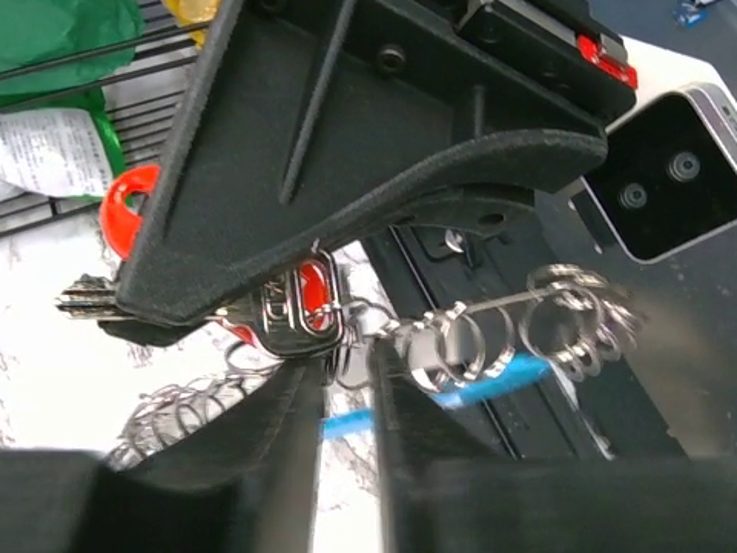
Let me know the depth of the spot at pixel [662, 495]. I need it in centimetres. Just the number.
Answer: 3.3
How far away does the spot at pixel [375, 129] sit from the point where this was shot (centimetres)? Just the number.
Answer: 13.5
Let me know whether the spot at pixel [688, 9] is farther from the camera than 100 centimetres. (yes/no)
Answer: No
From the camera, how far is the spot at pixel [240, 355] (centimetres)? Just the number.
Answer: 48.9
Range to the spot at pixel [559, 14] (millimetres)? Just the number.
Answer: 142
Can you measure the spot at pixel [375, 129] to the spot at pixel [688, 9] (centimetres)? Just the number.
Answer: 72.2
